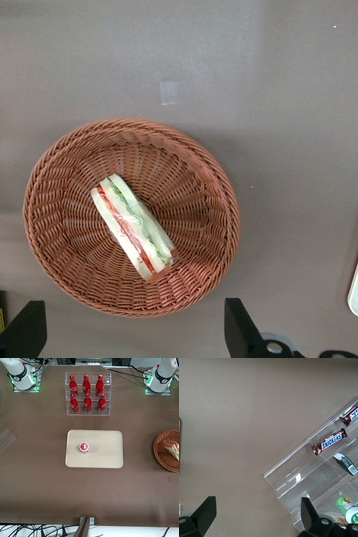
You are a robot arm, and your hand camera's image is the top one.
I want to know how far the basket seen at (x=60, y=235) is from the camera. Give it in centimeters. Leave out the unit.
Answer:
46.9
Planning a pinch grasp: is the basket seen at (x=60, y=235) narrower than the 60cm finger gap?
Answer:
yes
